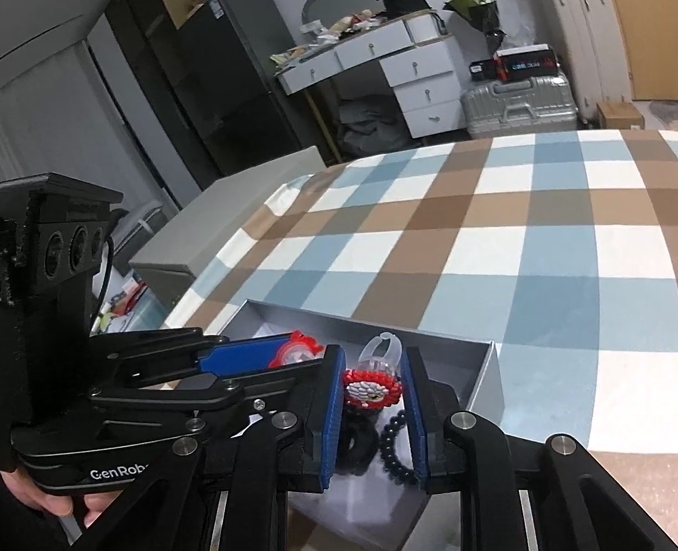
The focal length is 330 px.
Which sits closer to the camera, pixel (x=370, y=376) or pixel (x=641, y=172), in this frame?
Pixel (x=370, y=376).

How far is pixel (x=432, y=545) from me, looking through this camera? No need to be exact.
0.10 meters.

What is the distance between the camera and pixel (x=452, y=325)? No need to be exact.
0.22 meters.

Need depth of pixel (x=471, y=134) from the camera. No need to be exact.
1.21 meters.

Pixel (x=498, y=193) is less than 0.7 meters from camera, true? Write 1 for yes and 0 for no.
1

